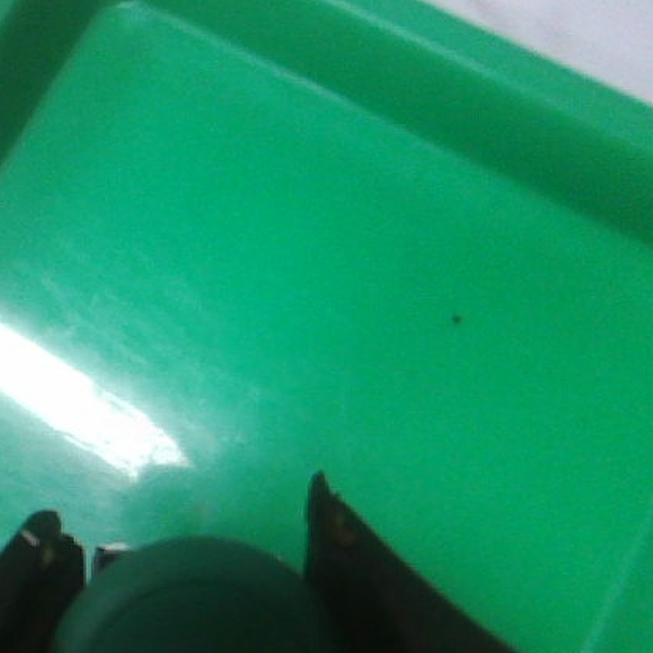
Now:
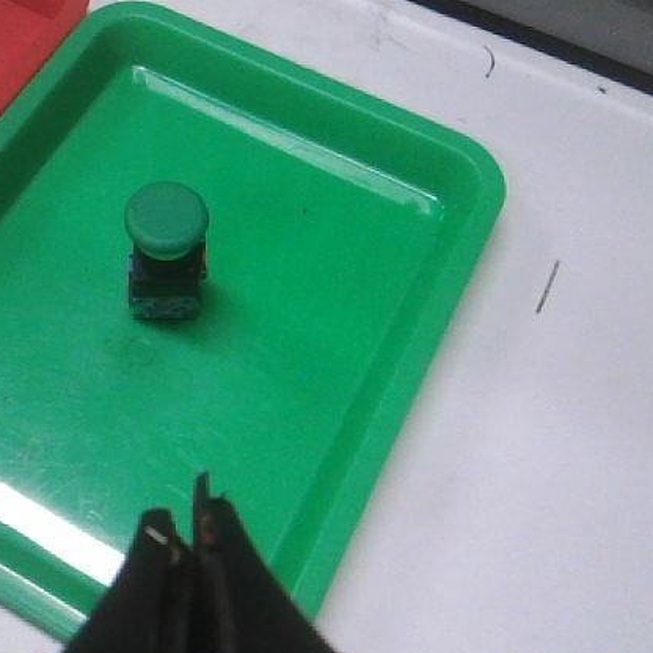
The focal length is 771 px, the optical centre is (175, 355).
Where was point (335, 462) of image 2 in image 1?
out of view
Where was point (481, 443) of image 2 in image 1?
out of view
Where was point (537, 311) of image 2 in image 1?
out of view
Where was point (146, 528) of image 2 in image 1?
on the gripper
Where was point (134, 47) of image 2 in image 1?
out of view
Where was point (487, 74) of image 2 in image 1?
out of view
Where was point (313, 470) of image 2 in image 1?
out of view
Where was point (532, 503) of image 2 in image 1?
out of view
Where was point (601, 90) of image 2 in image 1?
out of view
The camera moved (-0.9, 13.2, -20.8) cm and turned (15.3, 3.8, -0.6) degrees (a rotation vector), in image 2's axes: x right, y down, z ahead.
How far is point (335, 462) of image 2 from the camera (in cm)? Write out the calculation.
In image 1: out of view, so can't triangulate
Depth ≈ 36.0 cm
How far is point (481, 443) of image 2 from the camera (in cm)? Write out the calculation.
In image 1: out of view, so can't triangulate
Depth ≈ 38.1 cm
